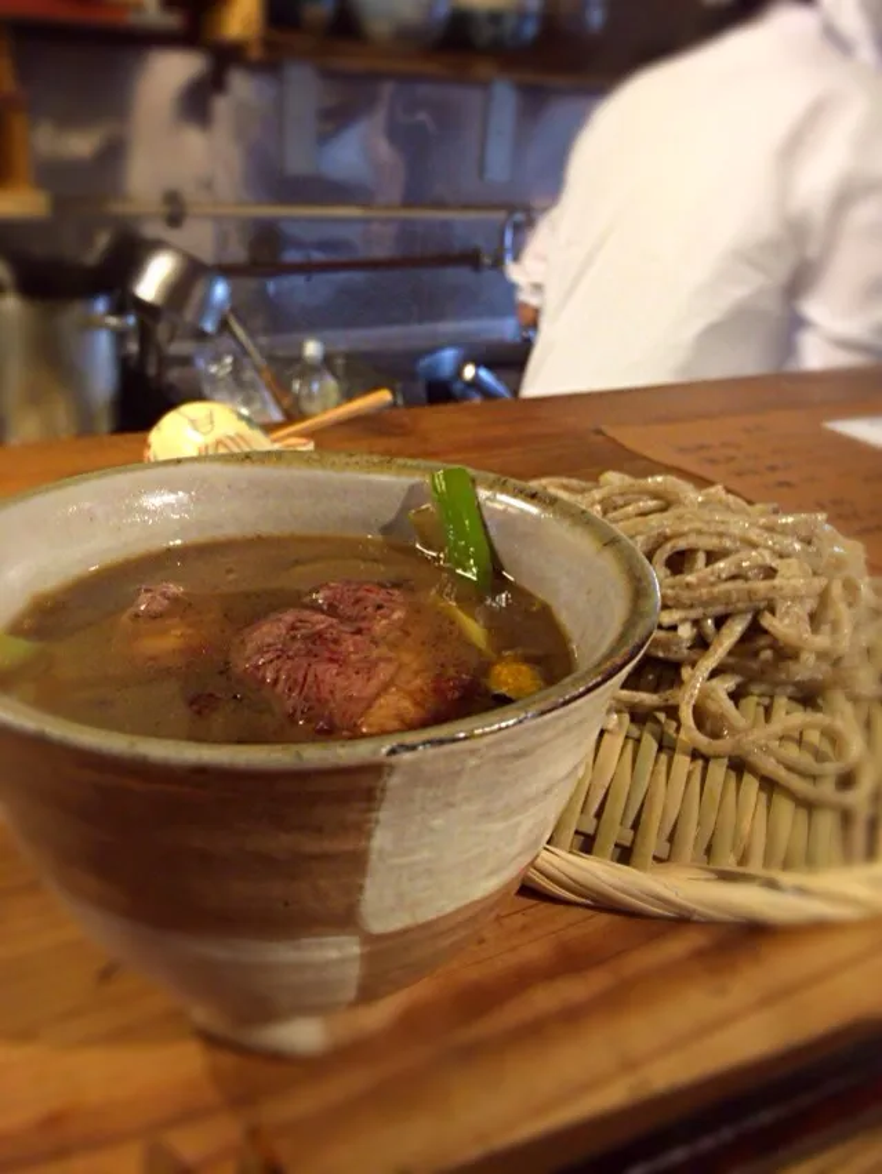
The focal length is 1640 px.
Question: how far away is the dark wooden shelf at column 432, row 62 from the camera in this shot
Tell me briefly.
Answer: The dark wooden shelf at column 432, row 62 sits 2.68m from the camera.

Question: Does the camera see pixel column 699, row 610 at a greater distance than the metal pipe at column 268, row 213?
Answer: No

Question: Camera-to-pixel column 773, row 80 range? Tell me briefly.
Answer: The distance from the camera to pixel column 773, row 80 is 2.10m.

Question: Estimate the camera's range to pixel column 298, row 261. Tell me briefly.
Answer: In camera coordinates, pixel column 298, row 261 has a depth of 2.81m.

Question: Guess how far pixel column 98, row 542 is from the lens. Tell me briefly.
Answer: From where the picture was taken, pixel column 98, row 542 is about 0.99m away.

